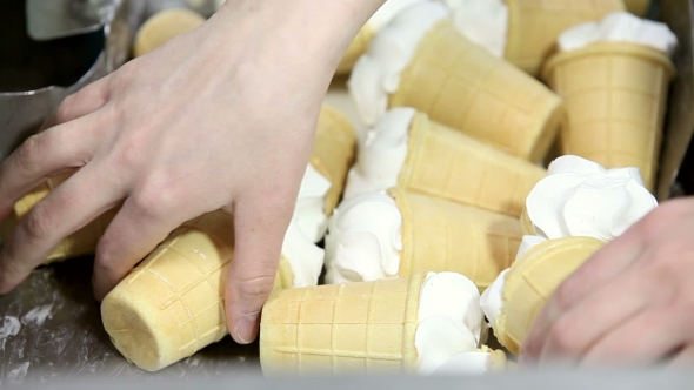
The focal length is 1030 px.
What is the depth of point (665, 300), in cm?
32.2
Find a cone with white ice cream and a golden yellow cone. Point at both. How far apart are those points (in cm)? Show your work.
Cone with white ice cream: at (371, 327), depth ≈ 41.3 cm
Golden yellow cone: at (177, 295), depth ≈ 42.6 cm
Gap across the image ≈ 8.1 cm
Depth gap = 42.6 − 41.3 = 1.3 cm
Total distance = √(gap across the image² + depth gap²) = √(8.1² + 1.3²) = 8.2 cm
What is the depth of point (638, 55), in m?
0.544
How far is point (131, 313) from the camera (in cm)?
42.2
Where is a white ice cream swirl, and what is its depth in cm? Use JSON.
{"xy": [620, 33], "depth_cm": 54.7}
